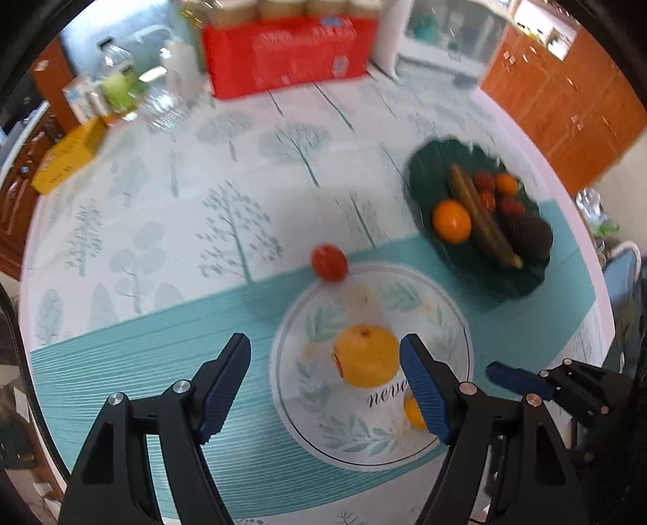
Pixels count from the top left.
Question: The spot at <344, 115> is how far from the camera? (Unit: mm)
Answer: 318

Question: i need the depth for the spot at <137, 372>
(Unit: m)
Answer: 0.183

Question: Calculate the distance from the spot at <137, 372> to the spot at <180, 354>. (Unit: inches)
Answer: 2.3

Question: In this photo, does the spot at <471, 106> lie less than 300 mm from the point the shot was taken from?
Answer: no

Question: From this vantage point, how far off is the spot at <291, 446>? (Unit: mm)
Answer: 179

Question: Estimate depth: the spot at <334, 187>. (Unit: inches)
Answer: 10.5

